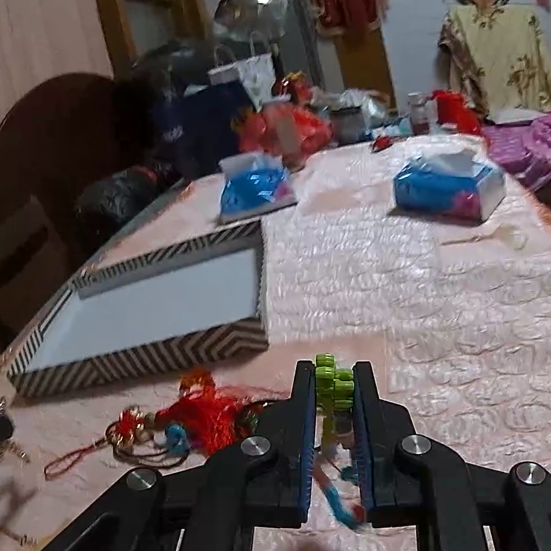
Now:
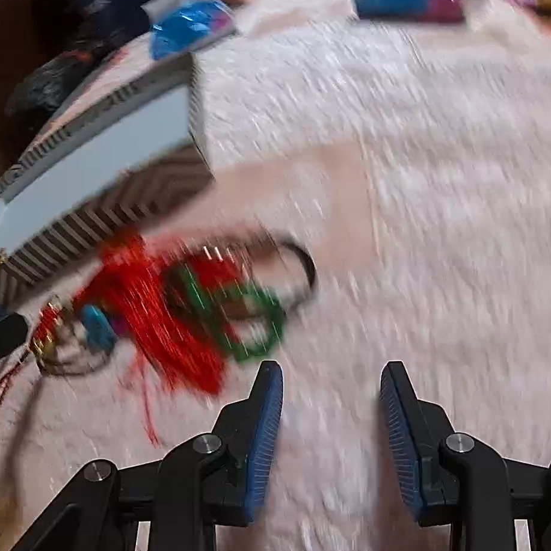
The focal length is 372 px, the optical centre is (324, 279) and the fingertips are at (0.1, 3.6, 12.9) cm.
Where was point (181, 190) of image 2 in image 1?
[244, 347]
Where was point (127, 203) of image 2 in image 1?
[202, 348]
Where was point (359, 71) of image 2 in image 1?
[389, 265]
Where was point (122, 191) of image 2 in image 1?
[200, 339]
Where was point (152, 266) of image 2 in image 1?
[224, 406]
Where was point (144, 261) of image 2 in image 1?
[217, 401]
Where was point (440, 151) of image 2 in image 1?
[440, 352]
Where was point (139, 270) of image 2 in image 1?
[214, 407]
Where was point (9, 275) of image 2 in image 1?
[93, 368]
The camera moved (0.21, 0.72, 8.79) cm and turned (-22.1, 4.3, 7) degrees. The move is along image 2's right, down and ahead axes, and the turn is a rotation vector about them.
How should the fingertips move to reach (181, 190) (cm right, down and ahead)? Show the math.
In image 1: (244, 347)
Lens distortion: too large to triangulate
Depth by eye ≈ 21.8 cm
Right of the camera ≈ -9.0 cm
Down from the camera ≈ -5.6 cm
Offset = (right, down, depth) − fingertips = (-9.0, -5.6, 21.8) − (0.1, 3.6, 12.9) = (-9.1, -9.2, 8.9) cm
Is that point where the fingertips would close? no
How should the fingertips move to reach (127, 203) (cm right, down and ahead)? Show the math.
In image 1: (202, 348)
Lens distortion: too large to triangulate
Depth by eye ≈ 20.8 cm
Right of the camera ≈ -12.5 cm
Down from the camera ≈ -4.8 cm
Offset = (right, down, depth) − fingertips = (-12.5, -4.8, 20.8) − (0.1, 3.6, 12.9) = (-12.6, -8.4, 7.9) cm
Is that point where the fingertips would close? no
